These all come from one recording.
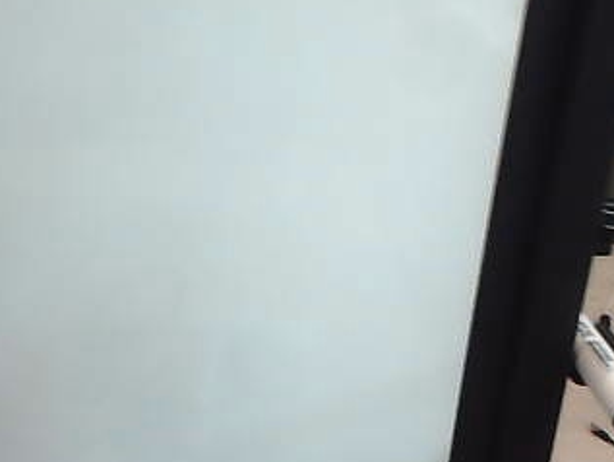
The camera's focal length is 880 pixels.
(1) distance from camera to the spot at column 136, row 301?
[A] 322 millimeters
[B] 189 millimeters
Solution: A
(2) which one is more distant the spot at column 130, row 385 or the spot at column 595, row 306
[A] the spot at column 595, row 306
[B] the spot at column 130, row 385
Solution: A
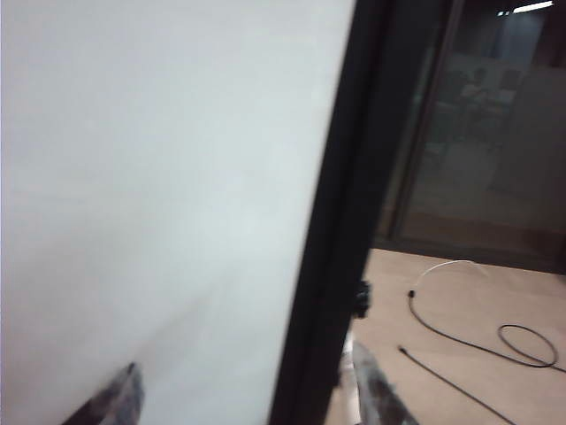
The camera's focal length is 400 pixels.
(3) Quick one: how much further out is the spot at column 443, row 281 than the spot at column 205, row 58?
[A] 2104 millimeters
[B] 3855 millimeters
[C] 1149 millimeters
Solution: A
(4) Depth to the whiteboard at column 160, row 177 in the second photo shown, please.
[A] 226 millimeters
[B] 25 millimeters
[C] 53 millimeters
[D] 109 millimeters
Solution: A
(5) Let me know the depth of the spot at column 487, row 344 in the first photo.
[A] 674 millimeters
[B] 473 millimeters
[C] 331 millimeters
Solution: C
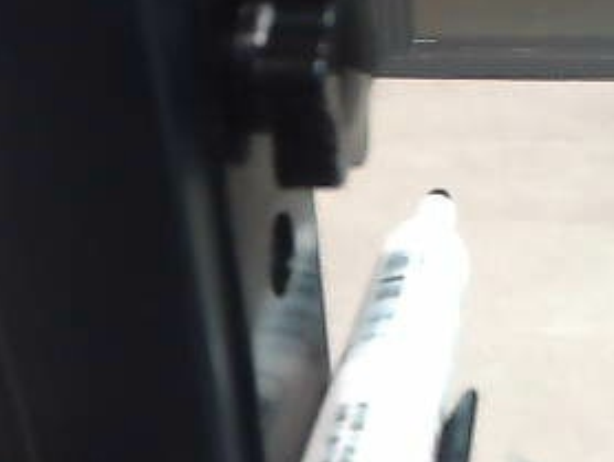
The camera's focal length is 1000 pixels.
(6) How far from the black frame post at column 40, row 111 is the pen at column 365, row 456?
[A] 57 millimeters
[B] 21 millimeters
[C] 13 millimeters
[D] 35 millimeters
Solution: A
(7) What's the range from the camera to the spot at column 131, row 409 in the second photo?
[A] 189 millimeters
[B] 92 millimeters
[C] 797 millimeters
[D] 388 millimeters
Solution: B
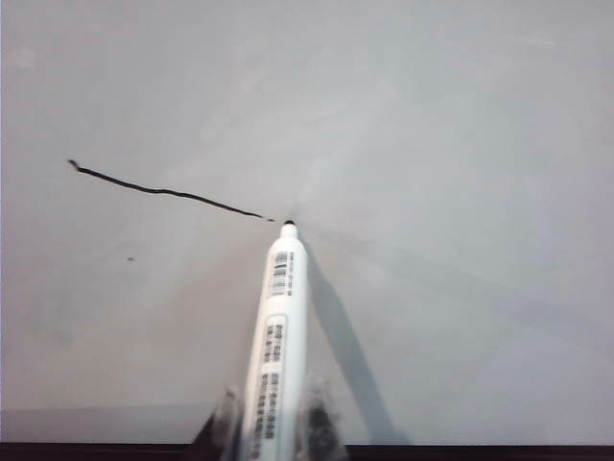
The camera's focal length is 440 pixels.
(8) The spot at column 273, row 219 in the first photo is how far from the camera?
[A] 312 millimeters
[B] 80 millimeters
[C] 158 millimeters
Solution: A
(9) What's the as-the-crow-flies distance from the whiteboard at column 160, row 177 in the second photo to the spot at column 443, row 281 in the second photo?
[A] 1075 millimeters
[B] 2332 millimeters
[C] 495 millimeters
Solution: B
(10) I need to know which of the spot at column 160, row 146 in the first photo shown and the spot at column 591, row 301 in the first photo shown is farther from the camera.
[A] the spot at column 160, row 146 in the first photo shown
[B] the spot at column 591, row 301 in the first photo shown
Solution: B
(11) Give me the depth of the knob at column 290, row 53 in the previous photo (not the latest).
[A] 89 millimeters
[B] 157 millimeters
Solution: A
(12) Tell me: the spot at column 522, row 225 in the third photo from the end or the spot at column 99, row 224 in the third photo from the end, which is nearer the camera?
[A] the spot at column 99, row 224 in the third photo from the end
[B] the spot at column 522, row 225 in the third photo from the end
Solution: A
